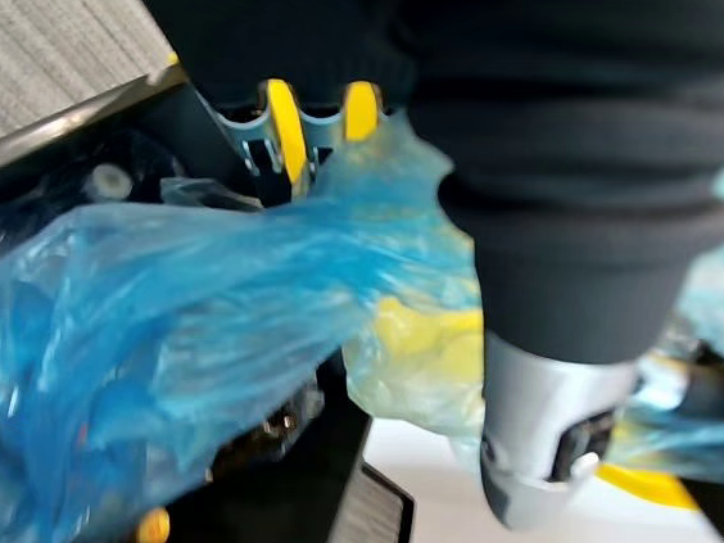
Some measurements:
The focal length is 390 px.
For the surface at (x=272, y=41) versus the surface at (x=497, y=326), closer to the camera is the surface at (x=272, y=41).
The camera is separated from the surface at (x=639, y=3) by 0.04m.
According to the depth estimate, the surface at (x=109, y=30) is 0.63m from the camera.
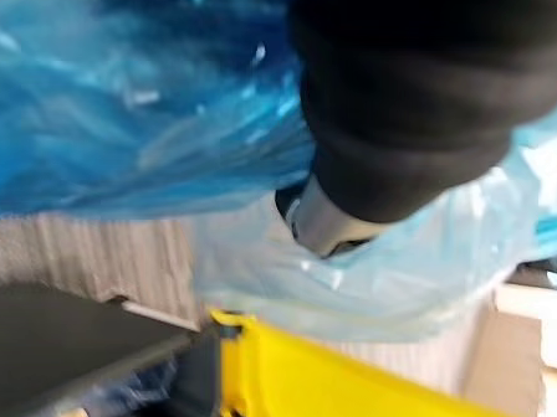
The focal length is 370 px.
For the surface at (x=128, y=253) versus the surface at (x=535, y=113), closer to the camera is the surface at (x=535, y=113).
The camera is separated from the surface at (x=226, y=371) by 0.36m.
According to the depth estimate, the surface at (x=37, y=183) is 0.13m from the camera.
